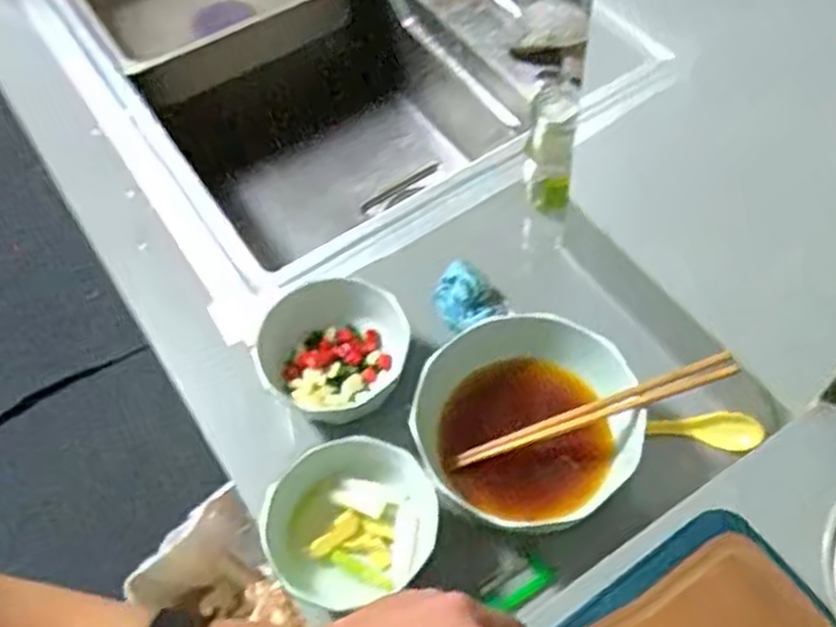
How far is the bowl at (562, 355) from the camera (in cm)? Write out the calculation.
Endpoints: (408, 423), (646, 423)
Physical span ≈ 19.3 cm
Apparent span = 646 - 408 = 238 px
Focal length ≈ 810 px
Depth = focal length * physical span / apparent span = 810 * 19.3 / 238 = 65.7 cm
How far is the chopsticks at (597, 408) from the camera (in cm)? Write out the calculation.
Endpoints: (451, 469), (733, 361)
Physical span ≈ 23.3 cm
Apparent span = sqrt((733 - 451)^2 + (469 - 361)^2) = 302 px
Depth = focal length * physical span / apparent span = 810 * 23.3 / 302 = 62.5 cm
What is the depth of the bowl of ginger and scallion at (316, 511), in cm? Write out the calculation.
Endpoints: (258, 526), (439, 526)
Physical span ≈ 14.0 cm
Apparent span = 439 - 258 = 181 px
Depth = focal length * physical span / apparent span = 810 * 14.0 / 181 = 62.7 cm
